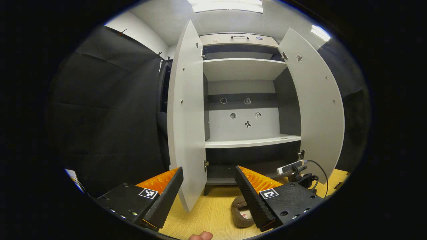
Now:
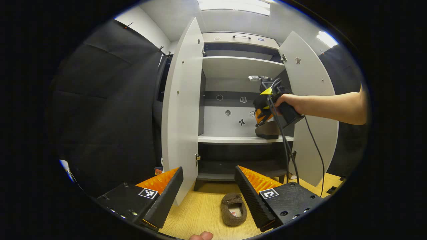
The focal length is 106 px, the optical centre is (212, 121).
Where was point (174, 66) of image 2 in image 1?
[175, 74]
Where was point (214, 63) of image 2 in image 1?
[214, 66]
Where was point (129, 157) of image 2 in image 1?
[136, 164]
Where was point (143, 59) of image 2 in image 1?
[143, 66]
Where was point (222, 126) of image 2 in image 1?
[228, 130]
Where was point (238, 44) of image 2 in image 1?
[237, 45]
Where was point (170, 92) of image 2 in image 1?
[173, 100]
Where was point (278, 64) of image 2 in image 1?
[279, 62]
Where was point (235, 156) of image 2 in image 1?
[242, 159]
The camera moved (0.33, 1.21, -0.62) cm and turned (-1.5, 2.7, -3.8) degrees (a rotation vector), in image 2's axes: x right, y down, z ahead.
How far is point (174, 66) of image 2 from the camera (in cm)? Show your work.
Match in image 1: (175, 74)
Lens distortion: too large to triangulate
Depth by eye ≈ 18.6 cm
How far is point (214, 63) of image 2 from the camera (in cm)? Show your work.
Match in image 1: (214, 66)
Lens distortion: too large to triangulate
Depth by eye ≈ 51.6 cm
